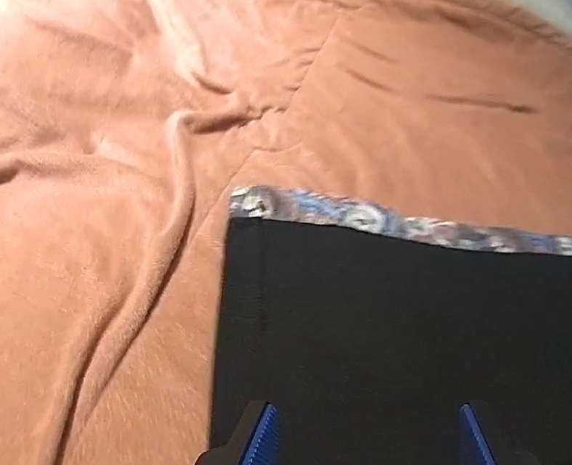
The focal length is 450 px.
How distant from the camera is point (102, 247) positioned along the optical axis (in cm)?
23.8

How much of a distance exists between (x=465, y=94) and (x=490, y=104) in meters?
0.030

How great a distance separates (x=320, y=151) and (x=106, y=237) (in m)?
0.171

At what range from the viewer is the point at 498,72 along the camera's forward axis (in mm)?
513

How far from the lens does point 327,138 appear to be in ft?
1.151

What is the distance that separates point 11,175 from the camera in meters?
0.265

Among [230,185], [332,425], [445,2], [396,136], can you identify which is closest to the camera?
[332,425]

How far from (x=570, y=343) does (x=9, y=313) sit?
313 millimetres

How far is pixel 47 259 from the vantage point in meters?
0.226

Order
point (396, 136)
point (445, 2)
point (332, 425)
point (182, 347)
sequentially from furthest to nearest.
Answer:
point (445, 2), point (396, 136), point (182, 347), point (332, 425)

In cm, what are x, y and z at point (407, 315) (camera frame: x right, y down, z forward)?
(6.1, 4.1, 21.5)

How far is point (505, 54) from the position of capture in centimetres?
54.2

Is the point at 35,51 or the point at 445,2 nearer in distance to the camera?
the point at 35,51

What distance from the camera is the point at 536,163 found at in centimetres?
38.2

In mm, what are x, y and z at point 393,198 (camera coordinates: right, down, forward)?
(75, -25, 308)

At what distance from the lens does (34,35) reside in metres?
0.300

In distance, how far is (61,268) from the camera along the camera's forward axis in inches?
8.80

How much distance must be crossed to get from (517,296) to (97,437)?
24.5cm

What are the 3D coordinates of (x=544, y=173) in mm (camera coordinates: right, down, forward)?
(241, -63, 372)

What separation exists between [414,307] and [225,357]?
99 millimetres

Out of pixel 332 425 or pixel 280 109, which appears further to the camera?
pixel 280 109

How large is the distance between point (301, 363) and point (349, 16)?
514 millimetres

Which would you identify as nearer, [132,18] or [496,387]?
[496,387]
